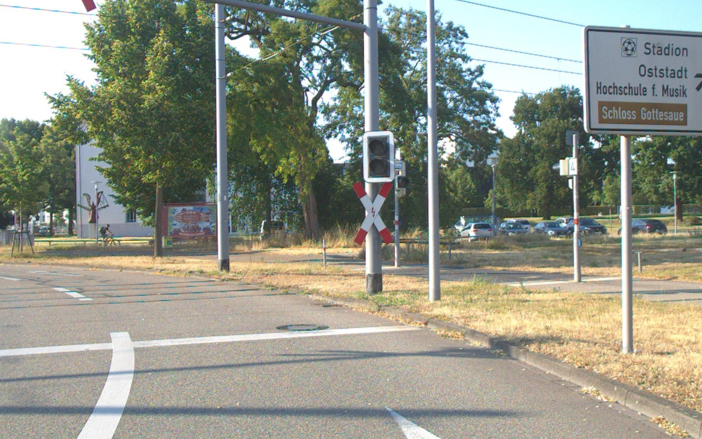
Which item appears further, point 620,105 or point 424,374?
point 620,105

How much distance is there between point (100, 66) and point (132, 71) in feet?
3.70

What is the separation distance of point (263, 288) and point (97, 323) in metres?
6.46

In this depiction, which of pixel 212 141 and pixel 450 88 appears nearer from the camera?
pixel 212 141

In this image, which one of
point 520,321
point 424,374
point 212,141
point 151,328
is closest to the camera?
point 424,374

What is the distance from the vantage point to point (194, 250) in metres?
38.2

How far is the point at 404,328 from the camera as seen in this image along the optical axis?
432 inches

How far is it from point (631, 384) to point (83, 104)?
2359 cm

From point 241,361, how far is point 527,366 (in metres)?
3.11

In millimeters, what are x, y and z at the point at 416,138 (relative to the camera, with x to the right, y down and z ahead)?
(3597, -4242, 41134)

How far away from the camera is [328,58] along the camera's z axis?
106 feet

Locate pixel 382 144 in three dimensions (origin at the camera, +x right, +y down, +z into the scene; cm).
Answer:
(176, -402, 4191)

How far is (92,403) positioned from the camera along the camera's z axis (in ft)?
21.5

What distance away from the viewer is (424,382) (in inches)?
283

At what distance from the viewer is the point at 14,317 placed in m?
12.7

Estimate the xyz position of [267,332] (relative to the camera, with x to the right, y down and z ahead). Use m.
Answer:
(-1.20, 1.54, 10.72)

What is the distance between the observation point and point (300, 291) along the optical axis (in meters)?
17.4

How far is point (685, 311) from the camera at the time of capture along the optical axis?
11.4 meters

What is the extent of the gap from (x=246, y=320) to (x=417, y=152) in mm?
28572

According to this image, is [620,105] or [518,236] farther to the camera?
[518,236]

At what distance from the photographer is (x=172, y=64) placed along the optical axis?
26.5 m

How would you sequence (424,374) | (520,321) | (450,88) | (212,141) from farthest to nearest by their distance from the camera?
(450,88), (212,141), (520,321), (424,374)

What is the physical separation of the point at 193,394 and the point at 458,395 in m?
2.39
